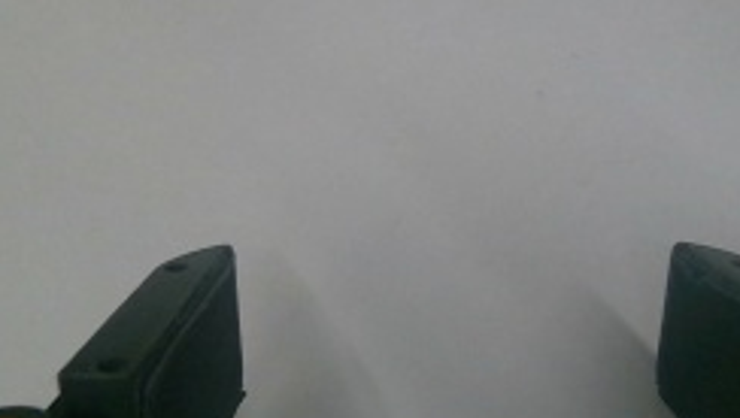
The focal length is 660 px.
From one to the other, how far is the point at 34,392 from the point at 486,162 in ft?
0.309

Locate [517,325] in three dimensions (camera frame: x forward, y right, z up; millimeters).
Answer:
(114, 26, -20)

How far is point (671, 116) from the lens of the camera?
0.132 meters

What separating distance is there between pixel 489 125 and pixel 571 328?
0.153 feet

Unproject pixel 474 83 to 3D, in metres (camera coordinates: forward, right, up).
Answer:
(0.144, 0.023, 0.027)

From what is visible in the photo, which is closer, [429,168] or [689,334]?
[689,334]

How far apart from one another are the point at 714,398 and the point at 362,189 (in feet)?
0.251

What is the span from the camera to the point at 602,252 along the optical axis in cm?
11.8

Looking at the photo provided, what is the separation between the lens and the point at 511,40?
148mm

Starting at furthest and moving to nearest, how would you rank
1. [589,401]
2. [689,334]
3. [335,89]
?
[335,89] → [589,401] → [689,334]

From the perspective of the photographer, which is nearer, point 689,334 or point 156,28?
point 689,334

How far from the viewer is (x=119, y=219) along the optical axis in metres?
0.139

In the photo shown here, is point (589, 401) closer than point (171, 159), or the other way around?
point (589, 401)

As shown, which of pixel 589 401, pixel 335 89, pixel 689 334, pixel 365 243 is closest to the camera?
pixel 689 334

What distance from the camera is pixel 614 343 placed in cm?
10.9

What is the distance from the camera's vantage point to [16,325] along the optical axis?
0.129 metres

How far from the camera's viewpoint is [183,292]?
7.9 cm

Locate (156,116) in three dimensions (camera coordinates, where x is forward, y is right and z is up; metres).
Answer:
(0.152, -0.048, 0.021)

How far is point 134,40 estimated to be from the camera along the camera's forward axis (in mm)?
167

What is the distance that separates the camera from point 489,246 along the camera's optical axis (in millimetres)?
122

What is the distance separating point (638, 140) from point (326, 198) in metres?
0.063

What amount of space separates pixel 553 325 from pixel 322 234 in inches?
1.84
